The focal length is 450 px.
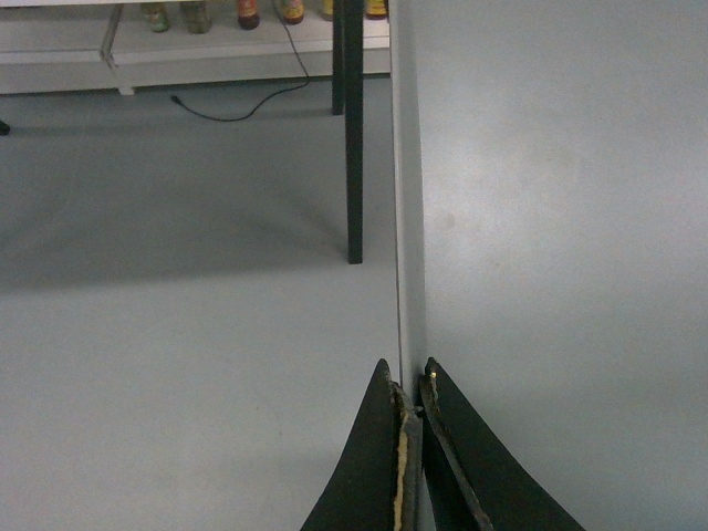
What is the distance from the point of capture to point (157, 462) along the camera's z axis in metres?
0.886

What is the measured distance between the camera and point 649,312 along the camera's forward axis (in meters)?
0.117

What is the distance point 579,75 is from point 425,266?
7.8cm

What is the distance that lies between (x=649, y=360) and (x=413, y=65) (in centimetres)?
9.6

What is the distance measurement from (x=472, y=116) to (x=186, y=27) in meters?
1.464

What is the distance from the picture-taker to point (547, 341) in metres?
0.109

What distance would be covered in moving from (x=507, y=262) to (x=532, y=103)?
4.9 cm

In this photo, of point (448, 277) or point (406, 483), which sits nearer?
point (406, 483)

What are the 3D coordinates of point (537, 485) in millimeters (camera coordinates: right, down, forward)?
(25, 31, 64)

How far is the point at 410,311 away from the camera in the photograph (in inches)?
4.19

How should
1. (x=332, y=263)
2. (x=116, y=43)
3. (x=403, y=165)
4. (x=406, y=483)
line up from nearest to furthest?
(x=406, y=483), (x=403, y=165), (x=332, y=263), (x=116, y=43)

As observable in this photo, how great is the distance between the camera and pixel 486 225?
11.8 cm

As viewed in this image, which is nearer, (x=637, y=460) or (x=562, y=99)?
(x=637, y=460)

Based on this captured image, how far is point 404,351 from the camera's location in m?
0.094

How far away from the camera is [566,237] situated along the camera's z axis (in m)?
0.116

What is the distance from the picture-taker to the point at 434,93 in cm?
11.6

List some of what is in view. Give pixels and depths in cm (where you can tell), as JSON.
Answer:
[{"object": "floor cable", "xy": [230, 120]}, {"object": "black table leg", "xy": [352, 133]}, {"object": "silver tray", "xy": [554, 222], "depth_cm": 11.7}]

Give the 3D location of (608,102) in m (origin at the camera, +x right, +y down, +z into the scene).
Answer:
(0.072, -0.050, 0.131)
